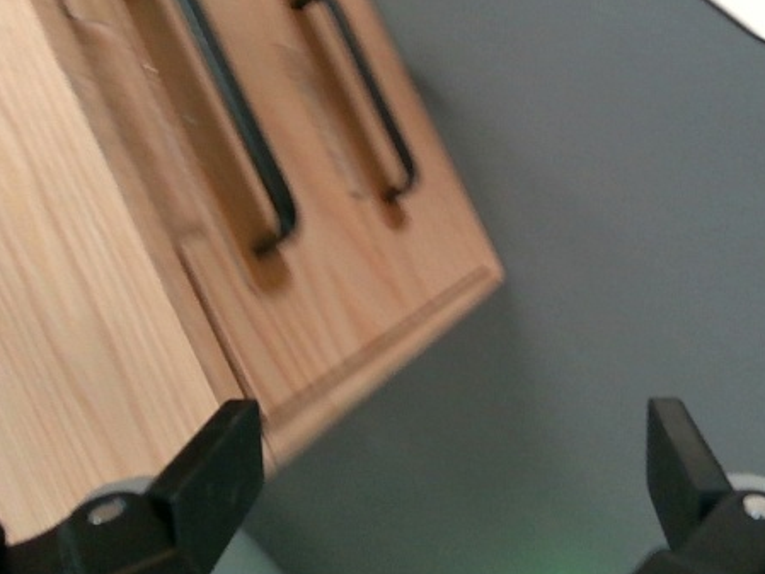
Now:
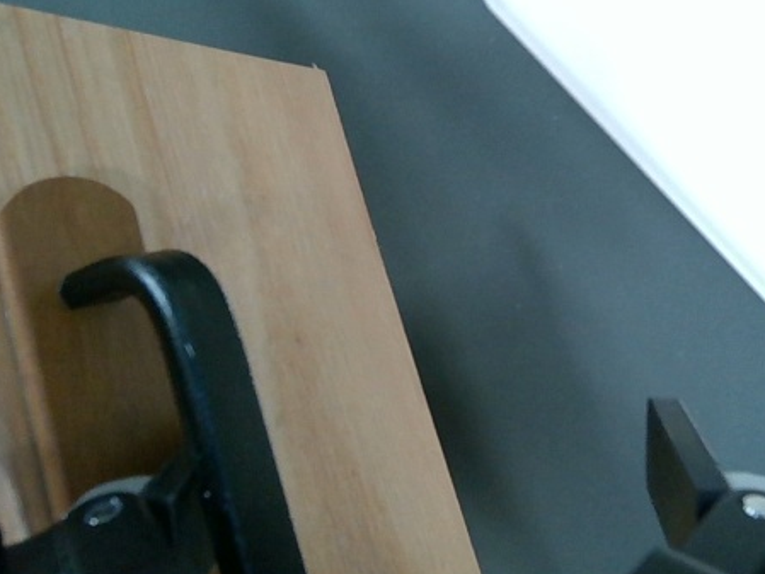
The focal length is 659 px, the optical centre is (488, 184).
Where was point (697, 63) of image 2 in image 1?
out of view
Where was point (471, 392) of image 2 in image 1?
[476, 88]
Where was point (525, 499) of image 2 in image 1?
[522, 154]
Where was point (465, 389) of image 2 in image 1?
[472, 87]
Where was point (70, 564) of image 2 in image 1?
on the gripper
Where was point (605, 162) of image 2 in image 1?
out of view
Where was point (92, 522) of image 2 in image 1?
on the gripper
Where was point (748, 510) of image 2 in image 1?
on the gripper
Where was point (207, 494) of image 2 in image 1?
on the gripper
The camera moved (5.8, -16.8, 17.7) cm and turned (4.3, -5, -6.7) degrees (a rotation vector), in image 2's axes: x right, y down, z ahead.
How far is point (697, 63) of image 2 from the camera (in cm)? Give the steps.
Same point in image 1: out of view, so can't triangulate
Estimated depth ~ 33.8 cm
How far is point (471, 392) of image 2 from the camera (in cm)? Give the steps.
Same point in image 1: (476, 88)
Lens distortion: small
Corrected for the turn = (476, 88) rotated by (-4.3, 5, 6.7) degrees = (542, 140)
Shift in y = 140 - 392 = -252 px
Pixels from centre = 140 - 184 = -44 px
Depth = (focal length * move down - pixels from centre * move ahead) / shift = (659 * (-16.8) - (-44) * 17.7) / (-252) = (-11071.2 - (-778.8)) / (-252) = -10292.4 / (-252) = 40.8 cm
